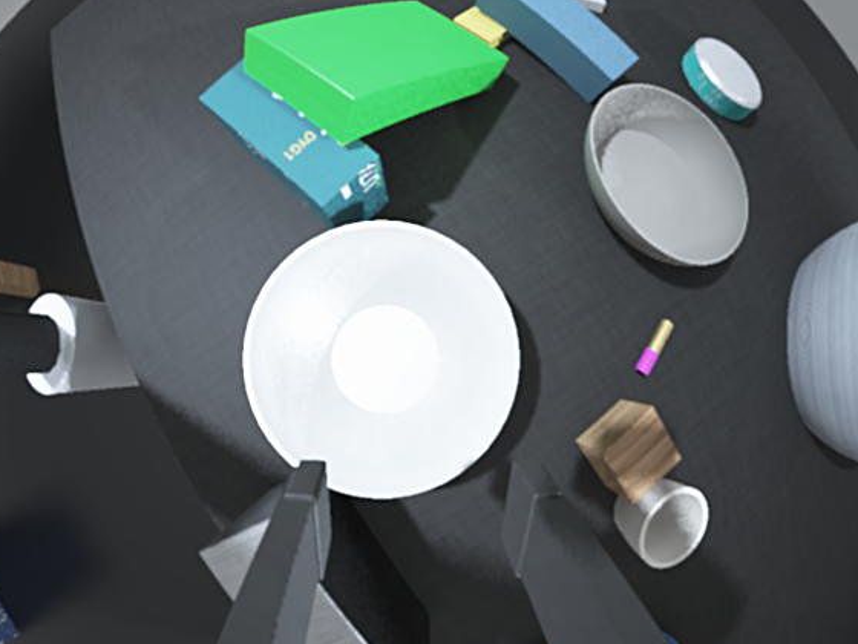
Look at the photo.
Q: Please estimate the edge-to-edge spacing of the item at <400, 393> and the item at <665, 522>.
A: Approx. 12.0 centimeters.
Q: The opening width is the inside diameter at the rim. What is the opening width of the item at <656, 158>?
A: Approx. 13.8 centimeters.
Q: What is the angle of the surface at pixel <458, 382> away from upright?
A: Approx. 49°.
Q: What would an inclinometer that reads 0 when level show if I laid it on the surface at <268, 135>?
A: Approx. 0°.
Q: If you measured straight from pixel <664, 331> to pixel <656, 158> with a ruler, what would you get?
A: Approx. 14.4 centimeters.
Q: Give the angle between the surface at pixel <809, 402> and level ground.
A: Approx. 74°.
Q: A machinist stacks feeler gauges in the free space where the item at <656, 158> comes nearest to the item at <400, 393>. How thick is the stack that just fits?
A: Approx. 10.0 centimeters.
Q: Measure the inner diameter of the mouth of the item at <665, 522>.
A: Approx. 5.1 centimeters.
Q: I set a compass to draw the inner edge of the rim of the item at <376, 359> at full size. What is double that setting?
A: Approx. 14.5 centimeters.
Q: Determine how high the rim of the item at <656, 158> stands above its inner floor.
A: Approx. 4.3 centimeters.
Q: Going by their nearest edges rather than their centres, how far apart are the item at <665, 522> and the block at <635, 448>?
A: Approx. 0.8 centimeters.
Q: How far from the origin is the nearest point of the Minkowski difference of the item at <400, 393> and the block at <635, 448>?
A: Approx. 6.9 centimeters.
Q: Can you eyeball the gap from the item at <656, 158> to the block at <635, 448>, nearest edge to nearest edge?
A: Approx. 9.6 centimeters.
